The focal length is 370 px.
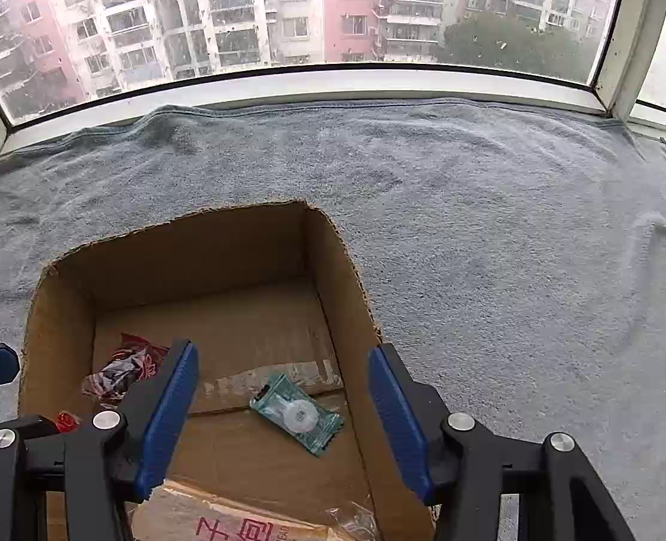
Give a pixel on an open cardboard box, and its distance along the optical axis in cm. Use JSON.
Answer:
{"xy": [347, 261], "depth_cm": 17.6}

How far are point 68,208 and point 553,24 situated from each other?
0.601m

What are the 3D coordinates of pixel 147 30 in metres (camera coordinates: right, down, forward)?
(-0.189, -0.258, 0.294)

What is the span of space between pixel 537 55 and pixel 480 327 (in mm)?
391

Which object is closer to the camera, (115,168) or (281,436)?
(281,436)

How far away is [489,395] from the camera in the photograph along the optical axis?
0.663ft

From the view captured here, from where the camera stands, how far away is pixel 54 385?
152mm

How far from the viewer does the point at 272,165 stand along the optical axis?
0.307m

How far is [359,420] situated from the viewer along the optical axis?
7.13 inches

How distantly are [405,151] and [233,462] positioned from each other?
0.284 m

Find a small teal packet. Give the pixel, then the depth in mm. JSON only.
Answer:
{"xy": [297, 411], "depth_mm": 189}

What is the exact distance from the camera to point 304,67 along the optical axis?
0.369 m

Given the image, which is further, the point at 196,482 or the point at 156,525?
the point at 196,482

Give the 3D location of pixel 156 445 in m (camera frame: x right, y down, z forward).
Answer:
(-0.039, 0.042, 0.071)

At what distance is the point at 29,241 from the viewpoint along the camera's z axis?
0.253 metres

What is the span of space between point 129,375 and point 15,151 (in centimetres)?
38.6

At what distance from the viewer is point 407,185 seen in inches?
11.69

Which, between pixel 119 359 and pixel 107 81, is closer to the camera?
pixel 119 359

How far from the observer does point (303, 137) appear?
33.0cm
